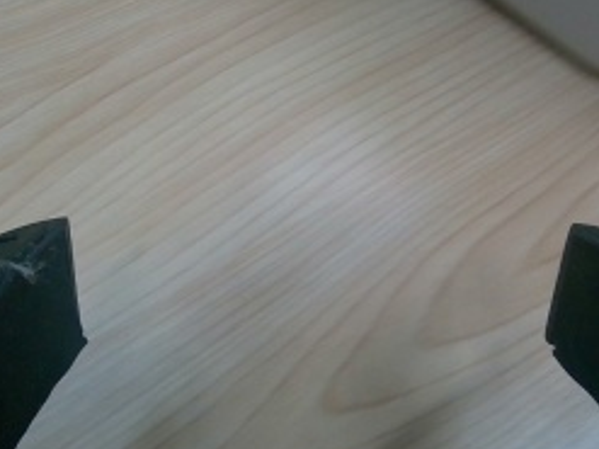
Which sits in front relative to the camera, the point at (508, 105) or the point at (554, 394)?

the point at (554, 394)

As seen in the photo, which lies farther from the camera: the point at (163, 156) or the point at (539, 8)?

the point at (539, 8)

how far between the point at (163, 156) and the point at (539, 8)
Report lengths in metres.

about 0.134 m

camera to the point at (413, 47) longer than camera to the point at (76, 248)? True or false?

true

So how far is the point at (76, 248) from the point at (554, 394) (metres)?

about 0.124 m

Say the depth of the point at (568, 27). Report lengths in metres.

about 0.177 m

